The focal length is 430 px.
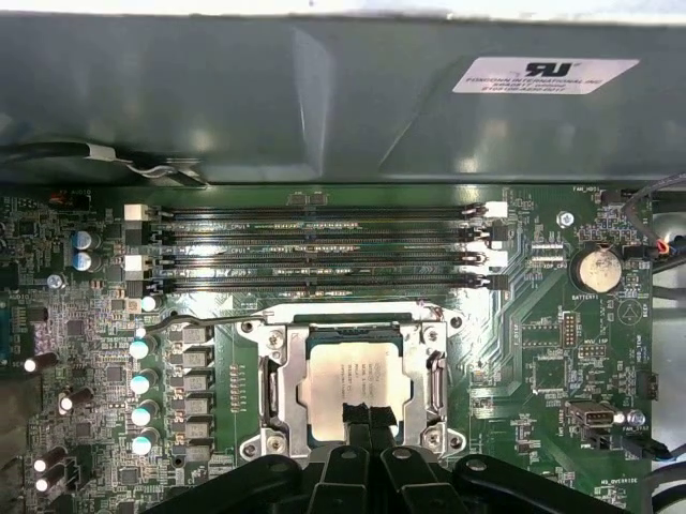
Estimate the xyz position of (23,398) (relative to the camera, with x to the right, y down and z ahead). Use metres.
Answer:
(-0.134, 0.057, 0.176)

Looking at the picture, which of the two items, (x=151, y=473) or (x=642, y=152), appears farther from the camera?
(x=151, y=473)

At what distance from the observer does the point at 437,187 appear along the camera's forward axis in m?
0.194

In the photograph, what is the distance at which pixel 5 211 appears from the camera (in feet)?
0.607

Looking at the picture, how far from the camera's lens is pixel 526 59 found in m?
0.077

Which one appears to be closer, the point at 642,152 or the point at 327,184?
the point at 642,152

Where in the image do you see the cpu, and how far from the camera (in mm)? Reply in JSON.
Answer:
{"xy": [354, 369], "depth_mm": 186}

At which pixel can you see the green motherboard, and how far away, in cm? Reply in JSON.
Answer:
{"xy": [536, 354], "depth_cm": 20.0}

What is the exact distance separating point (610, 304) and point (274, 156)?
0.170 meters

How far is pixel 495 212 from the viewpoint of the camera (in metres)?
0.179

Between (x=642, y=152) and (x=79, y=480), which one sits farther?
(x=79, y=480)

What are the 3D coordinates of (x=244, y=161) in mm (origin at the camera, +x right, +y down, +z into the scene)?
(-38, -39, 164)

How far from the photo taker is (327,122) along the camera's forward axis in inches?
4.53

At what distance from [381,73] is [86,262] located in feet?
0.510

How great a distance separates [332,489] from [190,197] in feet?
0.464

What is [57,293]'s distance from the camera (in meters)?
0.187

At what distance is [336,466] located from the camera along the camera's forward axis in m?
0.104

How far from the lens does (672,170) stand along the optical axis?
17.5 cm

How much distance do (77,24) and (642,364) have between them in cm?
24.8
